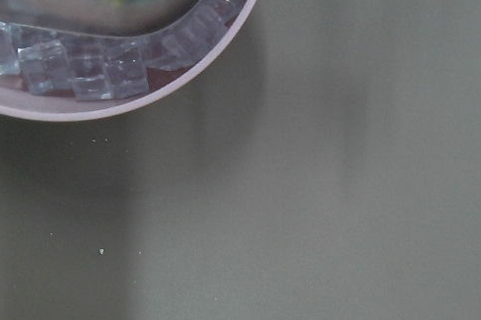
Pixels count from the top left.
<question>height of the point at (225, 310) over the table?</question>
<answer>about 0.0 centimeters</answer>
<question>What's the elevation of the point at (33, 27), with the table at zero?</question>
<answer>about 6.7 centimeters</answer>
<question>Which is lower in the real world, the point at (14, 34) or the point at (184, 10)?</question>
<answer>the point at (14, 34)</answer>
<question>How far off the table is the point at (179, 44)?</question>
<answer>about 6.7 centimeters</answer>
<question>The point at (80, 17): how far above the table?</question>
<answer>about 8.3 centimeters</answer>
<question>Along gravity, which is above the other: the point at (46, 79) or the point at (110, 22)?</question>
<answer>the point at (110, 22)</answer>
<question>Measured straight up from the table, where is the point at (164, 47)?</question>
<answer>about 6.4 centimeters</answer>
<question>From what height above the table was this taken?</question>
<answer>about 31.1 centimeters</answer>
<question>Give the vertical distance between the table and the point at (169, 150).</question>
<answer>about 0.0 centimeters</answer>
